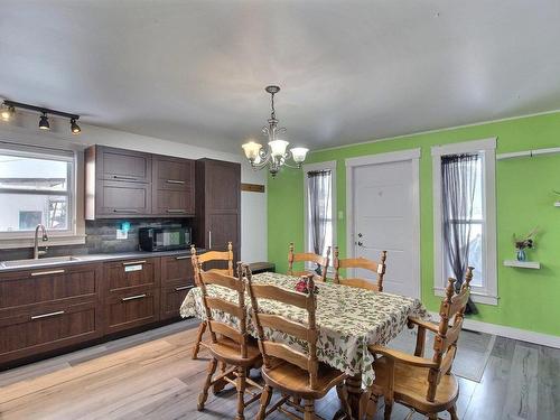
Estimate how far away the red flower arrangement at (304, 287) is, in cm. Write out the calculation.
Edges: (294, 285), (319, 291)
Actual span ≈ 17.8 cm
Span in the image = √((319 - 294)² + (291 - 285)²) = 26 px
Focal length ≈ 310 px
Distance = focal length × actual span / span in the image = 310 × 17.8 / 26 = 212.2 cm
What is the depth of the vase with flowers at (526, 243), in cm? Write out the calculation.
Edges: (536, 229), (517, 260)
Actual span ≈ 37.3 cm
Span in the image = √((536 - 517)² + (260 - 229)²) = 36 px
Distance = focal length × actual span / span in the image = 310 × 37.3 / 36 = 321.2 cm
